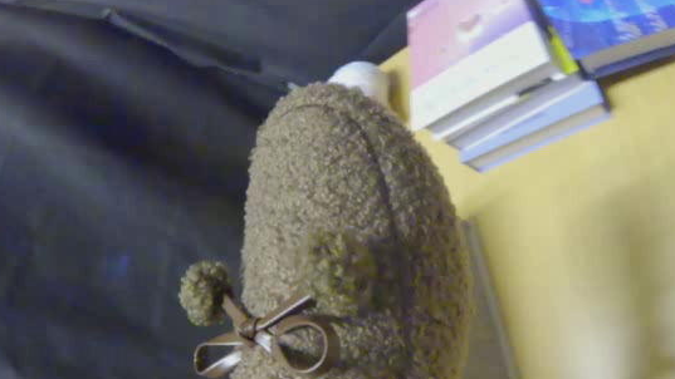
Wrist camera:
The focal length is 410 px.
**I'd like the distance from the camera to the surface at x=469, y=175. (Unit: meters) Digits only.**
0.461

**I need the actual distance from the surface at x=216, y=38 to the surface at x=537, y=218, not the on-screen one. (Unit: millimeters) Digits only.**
797

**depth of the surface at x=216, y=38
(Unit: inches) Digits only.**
33.3

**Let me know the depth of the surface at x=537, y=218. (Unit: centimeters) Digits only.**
36.5

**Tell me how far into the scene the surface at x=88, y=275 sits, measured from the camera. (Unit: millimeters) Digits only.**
620

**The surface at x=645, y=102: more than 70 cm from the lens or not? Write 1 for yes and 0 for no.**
0

